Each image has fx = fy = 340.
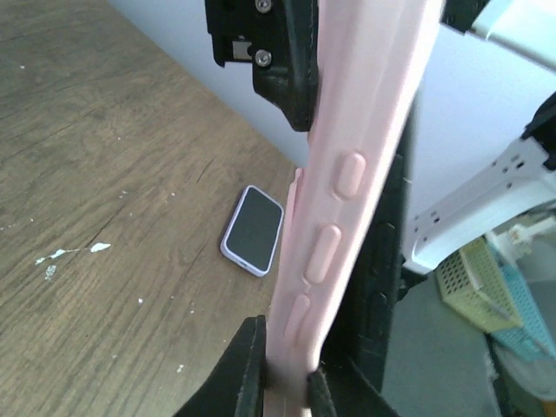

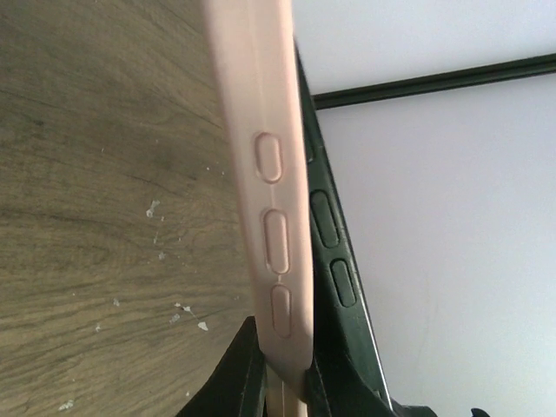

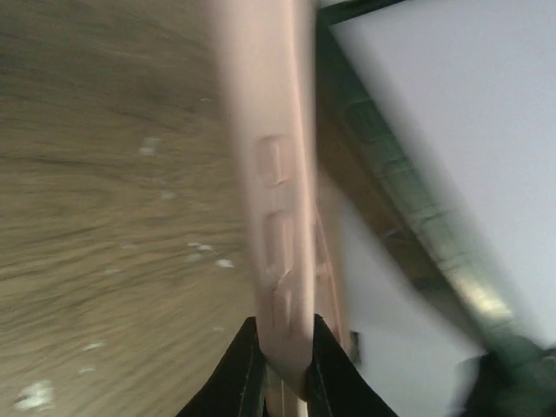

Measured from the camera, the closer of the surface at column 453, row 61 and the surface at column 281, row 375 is the surface at column 281, row 375.
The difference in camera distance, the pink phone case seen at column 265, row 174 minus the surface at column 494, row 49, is -57.9 cm.
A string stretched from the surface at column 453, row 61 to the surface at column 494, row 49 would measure 7.1 cm.
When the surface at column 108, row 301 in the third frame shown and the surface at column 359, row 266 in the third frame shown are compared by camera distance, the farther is the surface at column 359, row 266 in the third frame shown.
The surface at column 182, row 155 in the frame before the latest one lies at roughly 36.6 cm from the camera.
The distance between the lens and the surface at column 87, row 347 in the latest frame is 23.6 cm.
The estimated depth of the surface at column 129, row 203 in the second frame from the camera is 29.7 cm.
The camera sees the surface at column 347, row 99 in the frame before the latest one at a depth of 81.3 cm.
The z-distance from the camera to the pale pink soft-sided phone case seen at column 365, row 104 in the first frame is 5.1 cm.
